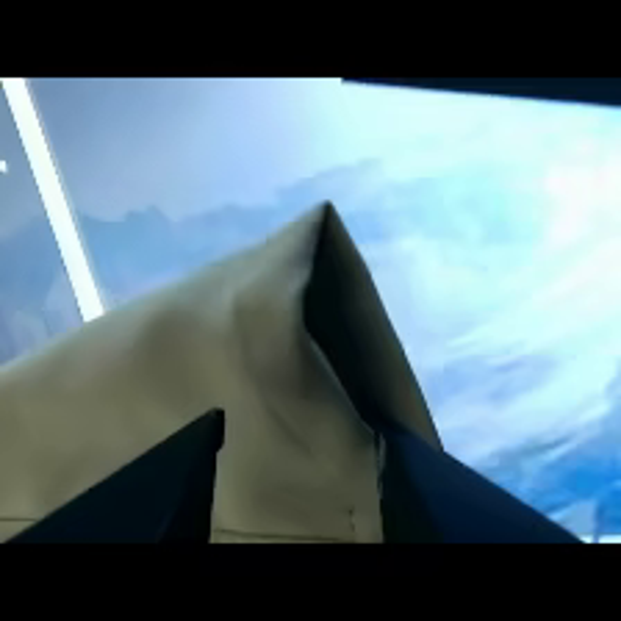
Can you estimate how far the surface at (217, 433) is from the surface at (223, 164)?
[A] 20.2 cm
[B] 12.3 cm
B
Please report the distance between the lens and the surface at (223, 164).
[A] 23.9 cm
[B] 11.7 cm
A
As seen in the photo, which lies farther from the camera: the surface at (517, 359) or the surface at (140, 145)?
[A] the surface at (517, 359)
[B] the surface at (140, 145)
B
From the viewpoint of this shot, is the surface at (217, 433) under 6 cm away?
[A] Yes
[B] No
B
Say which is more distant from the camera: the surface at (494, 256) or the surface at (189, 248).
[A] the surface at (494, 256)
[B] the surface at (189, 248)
B
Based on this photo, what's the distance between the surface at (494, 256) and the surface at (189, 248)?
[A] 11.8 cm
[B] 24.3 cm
A
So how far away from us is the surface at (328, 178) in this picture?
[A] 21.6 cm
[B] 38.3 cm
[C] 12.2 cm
A
